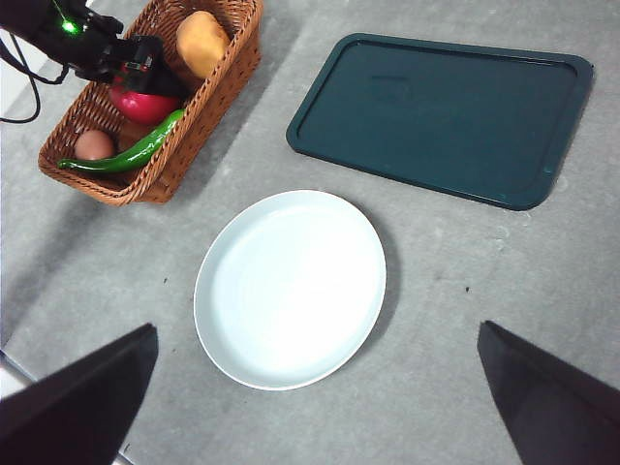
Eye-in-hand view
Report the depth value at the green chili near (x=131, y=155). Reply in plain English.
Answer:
The green chili near (x=131, y=155) lies at roughly 49.0 centimetres from the camera.
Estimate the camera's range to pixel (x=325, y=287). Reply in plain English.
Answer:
Measured from the camera, pixel (x=325, y=287) is 39.4 centimetres away.
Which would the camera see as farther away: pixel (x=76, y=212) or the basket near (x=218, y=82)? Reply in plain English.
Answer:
Depth comparison of pixel (x=76, y=212) and the basket near (x=218, y=82): the farther is pixel (x=76, y=212).
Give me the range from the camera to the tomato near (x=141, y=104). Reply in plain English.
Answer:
The z-distance from the camera to the tomato near (x=141, y=104) is 51.0 centimetres.
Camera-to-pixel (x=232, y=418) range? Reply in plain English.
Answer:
Pixel (x=232, y=418) lies at roughly 37.7 centimetres from the camera.
